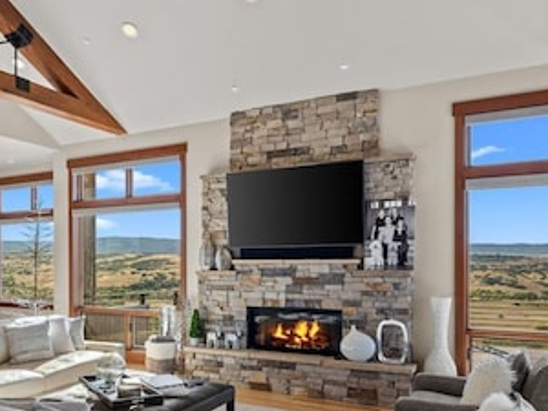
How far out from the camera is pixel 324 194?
6045mm

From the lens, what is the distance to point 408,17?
508cm

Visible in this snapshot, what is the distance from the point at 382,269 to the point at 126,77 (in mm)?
3554

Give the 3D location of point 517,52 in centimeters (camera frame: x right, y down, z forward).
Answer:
(208, -130, 537)

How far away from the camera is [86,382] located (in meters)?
3.84

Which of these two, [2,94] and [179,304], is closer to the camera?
[2,94]

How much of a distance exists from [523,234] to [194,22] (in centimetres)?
375

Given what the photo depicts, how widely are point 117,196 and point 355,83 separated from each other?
3.62m

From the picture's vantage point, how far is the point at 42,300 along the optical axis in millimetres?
8311

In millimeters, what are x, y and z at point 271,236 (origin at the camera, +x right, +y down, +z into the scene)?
(-69, 373, 6219)

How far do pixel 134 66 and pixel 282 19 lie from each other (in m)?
1.83

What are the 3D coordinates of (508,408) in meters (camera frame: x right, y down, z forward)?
(0.98, 0.88, 2.40)

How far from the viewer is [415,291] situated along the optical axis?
19.1ft

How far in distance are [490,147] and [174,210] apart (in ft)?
12.4

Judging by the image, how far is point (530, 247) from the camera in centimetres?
562

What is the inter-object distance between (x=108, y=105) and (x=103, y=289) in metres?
2.72

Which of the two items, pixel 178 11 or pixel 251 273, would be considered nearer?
pixel 178 11

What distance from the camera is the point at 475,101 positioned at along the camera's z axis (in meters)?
5.76

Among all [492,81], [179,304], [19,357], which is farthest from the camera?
[179,304]

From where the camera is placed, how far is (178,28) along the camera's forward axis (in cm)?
543

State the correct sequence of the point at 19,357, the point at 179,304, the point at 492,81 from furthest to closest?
the point at 179,304
the point at 492,81
the point at 19,357

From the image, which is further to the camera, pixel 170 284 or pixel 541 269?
pixel 170 284

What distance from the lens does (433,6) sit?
4.95 m
